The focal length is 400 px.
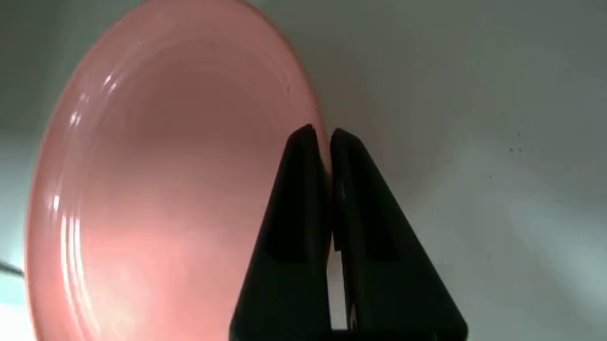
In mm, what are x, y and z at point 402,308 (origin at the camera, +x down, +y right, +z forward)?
(25, 18, 73)

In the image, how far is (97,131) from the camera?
17.7 centimetres

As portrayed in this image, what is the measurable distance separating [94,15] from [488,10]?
0.27 metres

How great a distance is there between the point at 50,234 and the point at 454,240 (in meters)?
0.17

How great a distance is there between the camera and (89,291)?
176mm

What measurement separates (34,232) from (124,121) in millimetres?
68

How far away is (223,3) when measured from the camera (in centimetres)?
13.9

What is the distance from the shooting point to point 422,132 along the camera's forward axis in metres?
0.17

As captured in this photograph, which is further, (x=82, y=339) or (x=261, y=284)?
(x=82, y=339)

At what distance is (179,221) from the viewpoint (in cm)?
16.2

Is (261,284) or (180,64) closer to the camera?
(261,284)

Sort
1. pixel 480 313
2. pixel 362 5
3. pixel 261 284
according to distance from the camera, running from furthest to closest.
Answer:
1. pixel 362 5
2. pixel 480 313
3. pixel 261 284

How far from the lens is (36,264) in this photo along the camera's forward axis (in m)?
0.18

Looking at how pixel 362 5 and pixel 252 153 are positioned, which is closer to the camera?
pixel 252 153

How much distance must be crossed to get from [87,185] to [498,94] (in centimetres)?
18.2

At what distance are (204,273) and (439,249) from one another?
3.47 inches

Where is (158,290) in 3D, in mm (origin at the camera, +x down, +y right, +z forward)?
(49, -59, 163)

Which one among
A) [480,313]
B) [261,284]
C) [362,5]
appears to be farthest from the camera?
[362,5]

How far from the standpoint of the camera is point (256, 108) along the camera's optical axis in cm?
14.5

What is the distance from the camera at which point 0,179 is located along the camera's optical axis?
26.4 centimetres

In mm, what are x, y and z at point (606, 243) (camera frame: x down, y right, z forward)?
(23, 96, 128)

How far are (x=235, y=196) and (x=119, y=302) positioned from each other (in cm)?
7.2

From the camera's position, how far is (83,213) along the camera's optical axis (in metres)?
0.18
